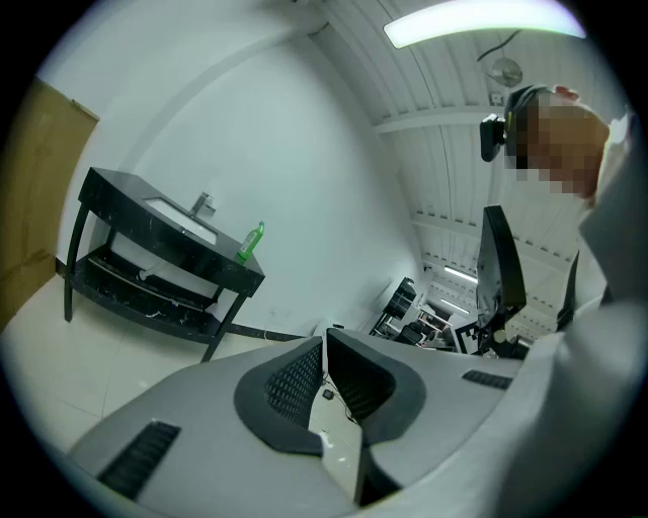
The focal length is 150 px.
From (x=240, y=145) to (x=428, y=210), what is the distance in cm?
278.8

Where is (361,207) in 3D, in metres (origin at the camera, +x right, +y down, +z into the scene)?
(0.424, -0.567, 1.723)

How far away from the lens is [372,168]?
5.290ft

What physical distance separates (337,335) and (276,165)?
1271 mm

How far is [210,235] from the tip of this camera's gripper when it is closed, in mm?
978

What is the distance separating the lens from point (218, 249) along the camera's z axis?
0.639 metres

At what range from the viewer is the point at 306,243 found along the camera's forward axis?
1446 millimetres

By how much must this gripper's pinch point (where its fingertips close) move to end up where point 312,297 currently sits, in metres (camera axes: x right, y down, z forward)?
(-0.164, 0.434, 1.631)

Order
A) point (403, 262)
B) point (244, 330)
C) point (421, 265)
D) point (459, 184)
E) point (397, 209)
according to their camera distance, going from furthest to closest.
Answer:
point (421, 265) > point (403, 262) > point (397, 209) > point (459, 184) > point (244, 330)

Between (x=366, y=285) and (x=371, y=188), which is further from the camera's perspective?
(x=366, y=285)

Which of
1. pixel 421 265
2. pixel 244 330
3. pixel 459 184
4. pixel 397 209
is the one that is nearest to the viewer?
pixel 244 330

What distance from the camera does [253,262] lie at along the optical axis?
86.4cm

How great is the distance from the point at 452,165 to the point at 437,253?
2.499 meters

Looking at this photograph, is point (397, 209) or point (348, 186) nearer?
point (348, 186)

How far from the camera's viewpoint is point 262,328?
1474 mm

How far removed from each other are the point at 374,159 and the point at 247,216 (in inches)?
59.86

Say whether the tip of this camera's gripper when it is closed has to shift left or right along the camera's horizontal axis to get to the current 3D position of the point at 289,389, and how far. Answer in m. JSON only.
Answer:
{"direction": "left", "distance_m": 0.027}

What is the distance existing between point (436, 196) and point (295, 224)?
2133 millimetres

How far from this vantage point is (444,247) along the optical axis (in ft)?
9.393

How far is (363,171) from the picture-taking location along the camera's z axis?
5.109ft

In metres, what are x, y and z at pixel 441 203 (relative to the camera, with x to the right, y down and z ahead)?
(1.799, -0.813, 1.974)

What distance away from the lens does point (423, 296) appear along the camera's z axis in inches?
169.66

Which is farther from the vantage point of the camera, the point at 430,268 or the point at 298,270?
the point at 430,268

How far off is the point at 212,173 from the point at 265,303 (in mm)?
1184

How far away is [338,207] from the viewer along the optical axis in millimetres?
1530

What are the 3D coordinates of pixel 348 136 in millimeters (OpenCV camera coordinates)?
(230, -1204, 1292)

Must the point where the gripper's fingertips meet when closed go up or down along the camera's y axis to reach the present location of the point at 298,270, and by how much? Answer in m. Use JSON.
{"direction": "down", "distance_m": 0.091}
